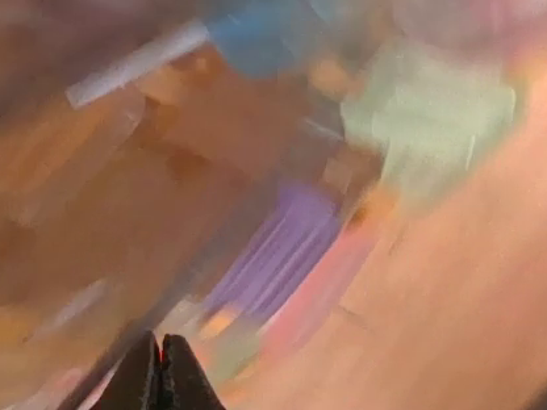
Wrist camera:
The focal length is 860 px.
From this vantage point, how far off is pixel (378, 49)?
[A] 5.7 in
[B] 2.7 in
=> A
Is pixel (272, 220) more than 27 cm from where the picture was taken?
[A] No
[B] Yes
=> A
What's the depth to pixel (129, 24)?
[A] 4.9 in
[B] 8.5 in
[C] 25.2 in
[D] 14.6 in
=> A
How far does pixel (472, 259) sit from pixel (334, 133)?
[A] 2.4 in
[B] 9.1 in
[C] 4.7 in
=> A
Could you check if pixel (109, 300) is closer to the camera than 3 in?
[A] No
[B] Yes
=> A
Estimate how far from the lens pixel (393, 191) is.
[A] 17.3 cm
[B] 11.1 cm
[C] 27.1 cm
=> A
